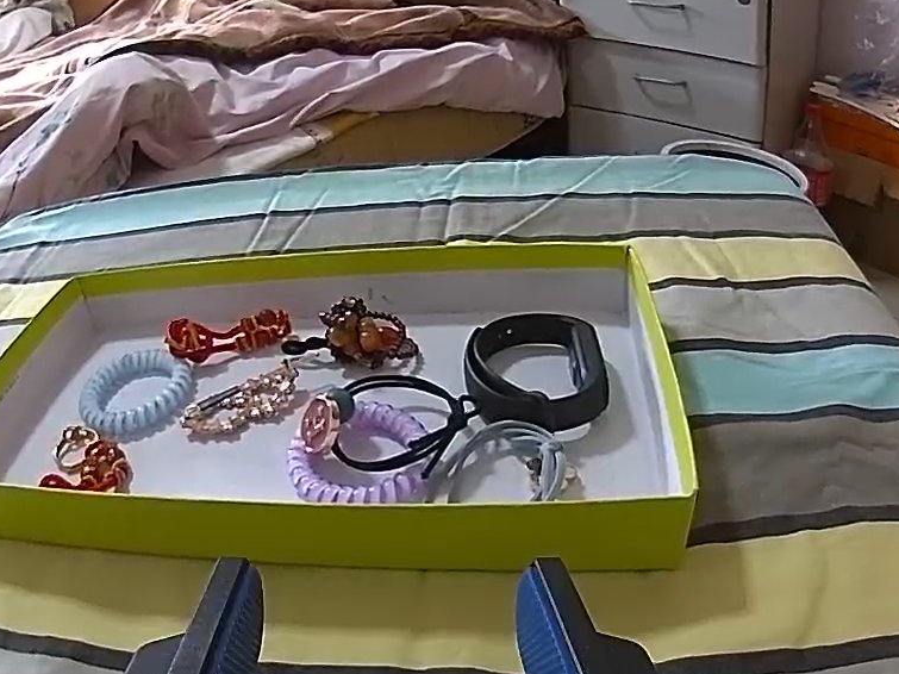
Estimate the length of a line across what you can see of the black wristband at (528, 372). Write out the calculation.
Actual size ≈ 5.3 cm
Opposite edges: (464, 372), (606, 372)
Size in pixels = 606 − 464 = 142 px
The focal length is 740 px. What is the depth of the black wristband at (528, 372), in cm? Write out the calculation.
Depth = focal length × actual size / size in pixels = 740 × 5.3 / 142 = 27.6 cm
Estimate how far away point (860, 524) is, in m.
0.209
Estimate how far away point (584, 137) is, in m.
1.300
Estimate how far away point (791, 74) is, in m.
1.090
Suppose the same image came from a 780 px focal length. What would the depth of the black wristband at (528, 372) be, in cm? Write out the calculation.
Depth = focal length × actual size / size in pixels = 780 × 5.3 / 142 = 29.1 cm
